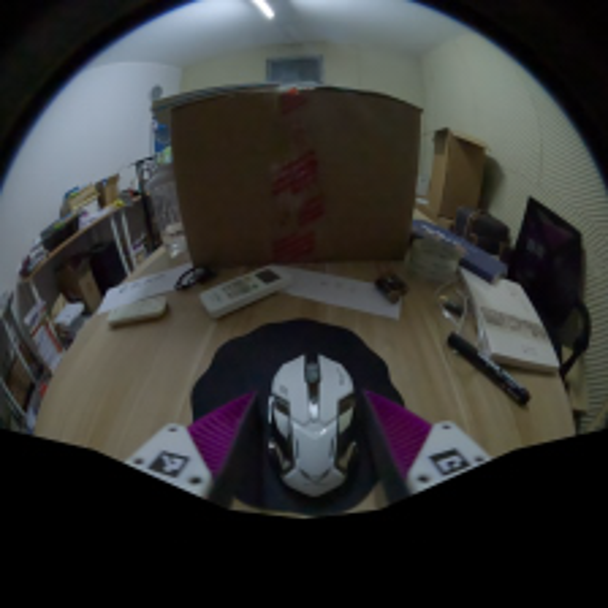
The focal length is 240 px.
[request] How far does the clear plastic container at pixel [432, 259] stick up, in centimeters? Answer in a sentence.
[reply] I'd say 4.8 cm.
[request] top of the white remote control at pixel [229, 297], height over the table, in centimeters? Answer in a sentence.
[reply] It reaches 1.8 cm.
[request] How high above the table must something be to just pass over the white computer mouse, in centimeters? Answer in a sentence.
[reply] Its top is 4.1 cm up.
